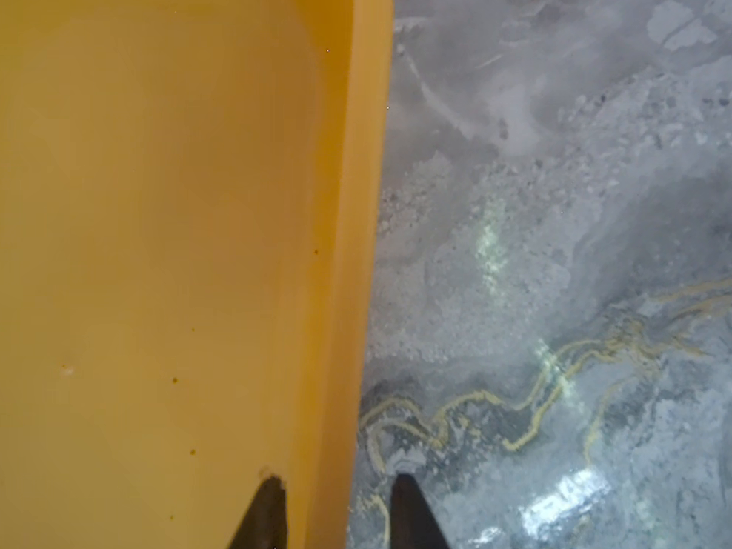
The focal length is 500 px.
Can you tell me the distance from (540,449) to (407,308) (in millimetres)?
51

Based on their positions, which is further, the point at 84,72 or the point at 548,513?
the point at 548,513

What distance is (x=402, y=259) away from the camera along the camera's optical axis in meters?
0.140

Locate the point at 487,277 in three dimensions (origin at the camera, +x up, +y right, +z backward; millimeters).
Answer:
(0, 33, -140)

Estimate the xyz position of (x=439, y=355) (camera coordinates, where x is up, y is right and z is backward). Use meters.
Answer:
(-0.020, 0.020, -0.143)

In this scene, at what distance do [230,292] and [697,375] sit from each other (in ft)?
0.417

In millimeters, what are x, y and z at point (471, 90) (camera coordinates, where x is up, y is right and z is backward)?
(47, 28, -133)

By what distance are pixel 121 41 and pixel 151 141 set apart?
27 mm

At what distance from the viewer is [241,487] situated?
144mm

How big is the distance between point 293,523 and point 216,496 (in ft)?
0.074

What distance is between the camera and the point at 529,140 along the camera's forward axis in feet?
0.443

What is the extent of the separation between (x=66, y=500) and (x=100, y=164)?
8.9cm

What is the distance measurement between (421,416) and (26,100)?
13.7cm

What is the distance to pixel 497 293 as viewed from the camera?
0.141 metres

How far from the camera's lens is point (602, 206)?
0.137 m

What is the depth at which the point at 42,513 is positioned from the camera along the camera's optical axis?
0.471ft

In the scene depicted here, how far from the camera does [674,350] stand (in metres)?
0.142

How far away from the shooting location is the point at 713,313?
141mm

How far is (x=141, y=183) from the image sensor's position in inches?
5.18
